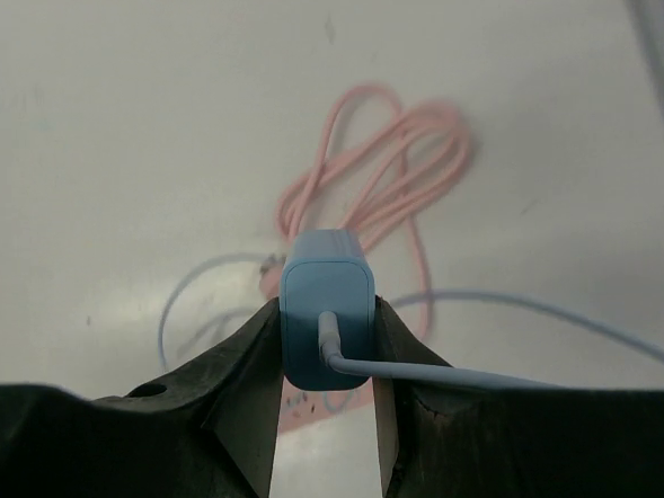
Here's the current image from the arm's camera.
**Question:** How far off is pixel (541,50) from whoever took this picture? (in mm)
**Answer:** 367 mm.

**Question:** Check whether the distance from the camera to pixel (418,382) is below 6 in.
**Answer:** Yes.

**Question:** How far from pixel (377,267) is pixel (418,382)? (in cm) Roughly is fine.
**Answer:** 29 cm.

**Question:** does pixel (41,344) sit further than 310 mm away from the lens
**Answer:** Yes.

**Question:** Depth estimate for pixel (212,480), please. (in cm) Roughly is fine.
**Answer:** 7 cm.

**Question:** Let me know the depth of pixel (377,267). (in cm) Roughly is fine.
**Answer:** 37 cm.

